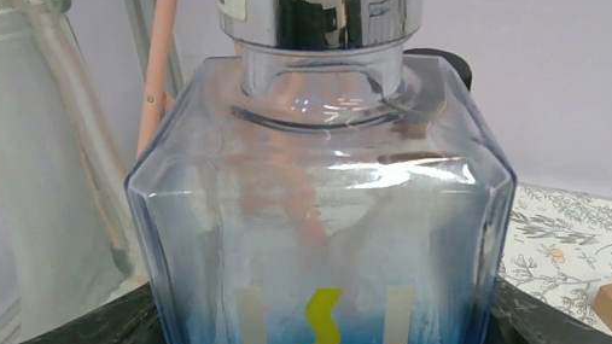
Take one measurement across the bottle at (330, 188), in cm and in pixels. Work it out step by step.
Real size ≈ 5.5 cm
Edge pixels: (127, 188), (513, 188)
Apparent size = 513 - 127 = 386 px
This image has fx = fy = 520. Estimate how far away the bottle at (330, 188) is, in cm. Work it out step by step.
Depth = focal length * real size / apparent size = 520 * 5.5 / 386 = 7.4 cm
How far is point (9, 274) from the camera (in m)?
0.46
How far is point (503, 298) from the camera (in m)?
0.10
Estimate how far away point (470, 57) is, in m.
0.49
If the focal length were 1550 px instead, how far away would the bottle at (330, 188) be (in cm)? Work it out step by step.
Depth = focal length * real size / apparent size = 1550 * 5.5 / 386 = 22.1 cm
